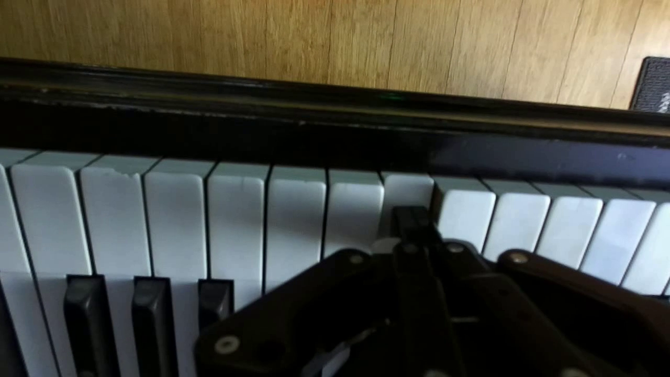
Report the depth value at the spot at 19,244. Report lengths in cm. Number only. 15.3
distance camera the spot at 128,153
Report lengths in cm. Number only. 16.2
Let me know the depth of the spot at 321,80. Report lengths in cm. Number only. 86.0
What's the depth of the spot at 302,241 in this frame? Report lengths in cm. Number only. 16.1
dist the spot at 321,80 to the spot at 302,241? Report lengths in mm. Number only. 748
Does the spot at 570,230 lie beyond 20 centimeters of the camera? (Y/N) N
